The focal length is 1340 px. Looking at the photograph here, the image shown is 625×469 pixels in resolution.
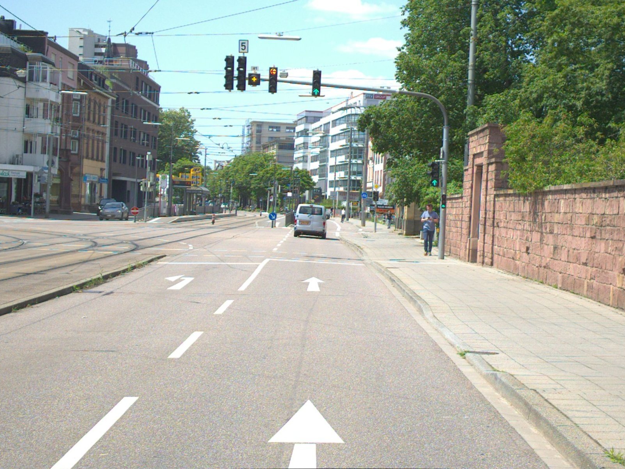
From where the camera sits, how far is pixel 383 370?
12838 mm

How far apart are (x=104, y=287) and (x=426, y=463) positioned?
58.8ft

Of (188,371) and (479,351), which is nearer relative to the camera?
(188,371)

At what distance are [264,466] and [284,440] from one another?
873mm

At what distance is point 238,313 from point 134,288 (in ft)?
21.0

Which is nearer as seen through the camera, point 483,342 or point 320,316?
point 483,342

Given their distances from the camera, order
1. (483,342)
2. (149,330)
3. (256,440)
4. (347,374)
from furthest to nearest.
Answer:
(149,330) > (483,342) > (347,374) > (256,440)

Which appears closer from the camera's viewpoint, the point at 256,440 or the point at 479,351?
the point at 256,440

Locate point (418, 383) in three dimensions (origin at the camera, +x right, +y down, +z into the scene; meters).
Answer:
(0.94, 1.31, 11.83)

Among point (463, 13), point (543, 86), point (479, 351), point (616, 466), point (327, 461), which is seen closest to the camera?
point (616, 466)

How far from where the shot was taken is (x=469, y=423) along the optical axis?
965cm

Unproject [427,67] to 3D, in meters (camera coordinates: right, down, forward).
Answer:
(4.48, -6.46, 52.01)

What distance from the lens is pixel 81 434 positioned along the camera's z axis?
9027 mm

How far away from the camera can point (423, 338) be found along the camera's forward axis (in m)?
16.0

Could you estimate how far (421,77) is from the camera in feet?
172

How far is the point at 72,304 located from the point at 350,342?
720 cm

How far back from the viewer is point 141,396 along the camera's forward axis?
35.6ft

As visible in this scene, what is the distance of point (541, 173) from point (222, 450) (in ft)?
64.5

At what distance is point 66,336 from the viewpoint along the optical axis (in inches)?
626

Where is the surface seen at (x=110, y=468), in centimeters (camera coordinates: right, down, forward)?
(-118, 136, 786)

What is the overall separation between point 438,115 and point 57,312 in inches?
1332

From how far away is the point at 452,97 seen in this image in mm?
51140

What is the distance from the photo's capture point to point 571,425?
29.2 ft
